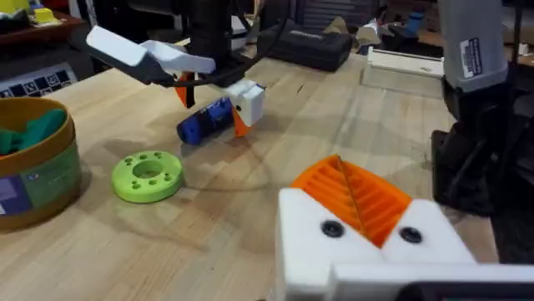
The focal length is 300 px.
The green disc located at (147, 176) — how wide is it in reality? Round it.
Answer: Edge to edge, the green disc located at (147, 176) spans 8 cm.
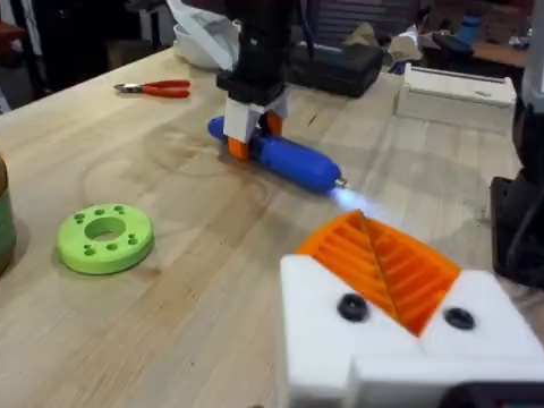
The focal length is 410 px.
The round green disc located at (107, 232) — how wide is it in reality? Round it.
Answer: Edge to edge, the round green disc located at (107, 232) spans 9 cm.
